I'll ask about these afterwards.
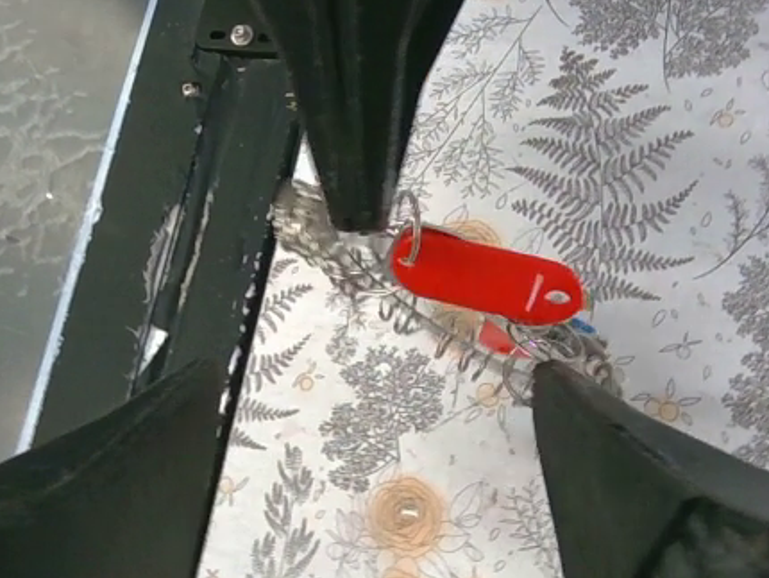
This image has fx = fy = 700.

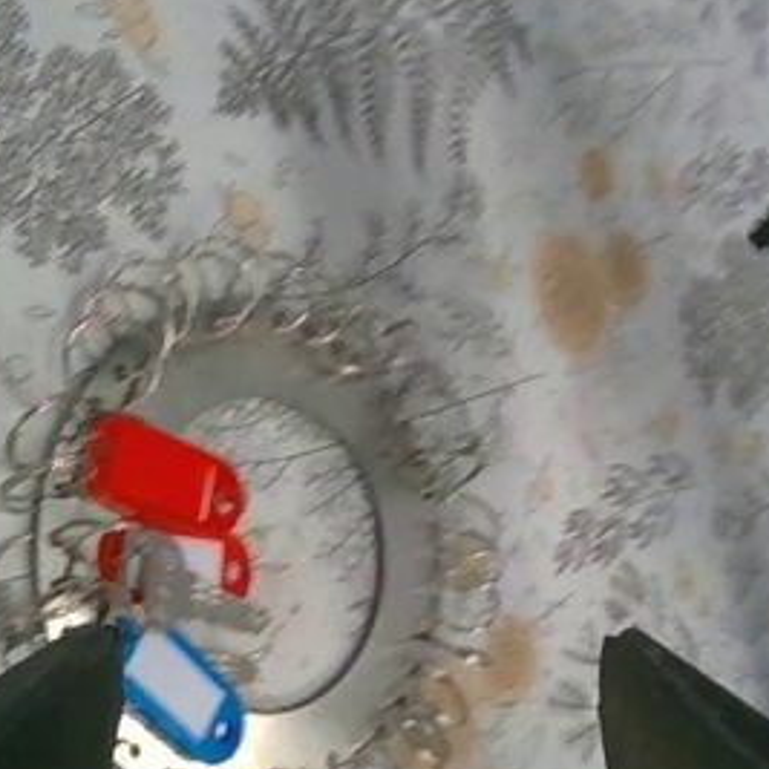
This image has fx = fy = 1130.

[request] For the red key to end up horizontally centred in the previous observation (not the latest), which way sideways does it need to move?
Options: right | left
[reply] left
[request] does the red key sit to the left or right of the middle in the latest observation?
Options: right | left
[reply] left
